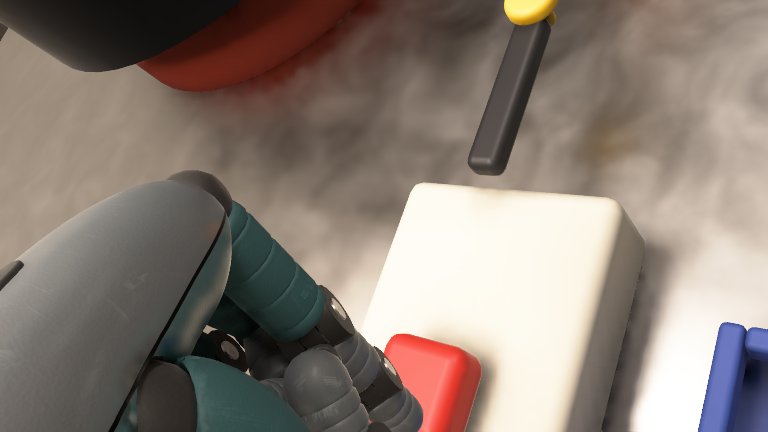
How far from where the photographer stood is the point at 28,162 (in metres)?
0.802

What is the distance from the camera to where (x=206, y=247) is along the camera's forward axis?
119 mm

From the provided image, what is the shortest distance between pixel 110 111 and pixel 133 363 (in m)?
0.715

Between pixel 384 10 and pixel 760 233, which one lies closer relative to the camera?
pixel 760 233

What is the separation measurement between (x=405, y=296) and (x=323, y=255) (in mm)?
134

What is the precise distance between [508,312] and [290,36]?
14.22 inches

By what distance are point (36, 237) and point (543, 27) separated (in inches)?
23.76

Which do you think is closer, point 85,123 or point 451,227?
point 451,227

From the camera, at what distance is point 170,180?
0.441 ft

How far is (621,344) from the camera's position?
0.312 m

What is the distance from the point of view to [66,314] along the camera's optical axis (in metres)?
0.090

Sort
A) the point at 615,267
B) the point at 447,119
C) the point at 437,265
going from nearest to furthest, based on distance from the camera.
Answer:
the point at 615,267 → the point at 437,265 → the point at 447,119

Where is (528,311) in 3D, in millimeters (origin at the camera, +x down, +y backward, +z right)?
(43, -294, 65)

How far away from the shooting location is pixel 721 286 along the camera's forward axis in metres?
0.306

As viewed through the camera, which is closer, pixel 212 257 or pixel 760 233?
pixel 212 257

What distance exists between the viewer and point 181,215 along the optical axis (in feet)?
0.394

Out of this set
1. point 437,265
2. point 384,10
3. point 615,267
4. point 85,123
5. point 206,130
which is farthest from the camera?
point 85,123

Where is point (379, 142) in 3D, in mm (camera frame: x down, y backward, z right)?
(-53, -475, -3)

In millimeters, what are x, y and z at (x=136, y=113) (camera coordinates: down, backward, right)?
(-110, -701, -265)

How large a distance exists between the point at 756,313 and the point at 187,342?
0.899ft

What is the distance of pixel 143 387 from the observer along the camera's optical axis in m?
0.092

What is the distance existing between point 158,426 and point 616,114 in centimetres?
34.2

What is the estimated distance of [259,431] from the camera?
98 mm
